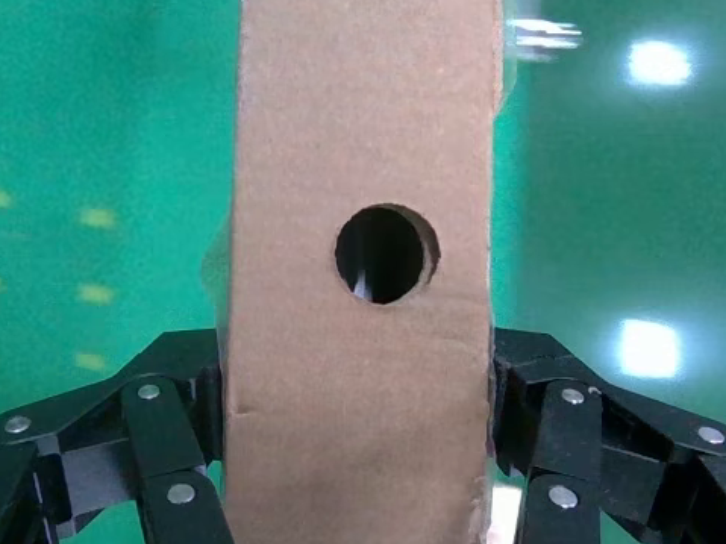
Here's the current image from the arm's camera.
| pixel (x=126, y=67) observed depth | 50 cm |
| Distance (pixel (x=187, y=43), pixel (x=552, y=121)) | 35 cm |
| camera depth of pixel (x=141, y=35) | 51 cm |
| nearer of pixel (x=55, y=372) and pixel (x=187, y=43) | pixel (x=55, y=372) |
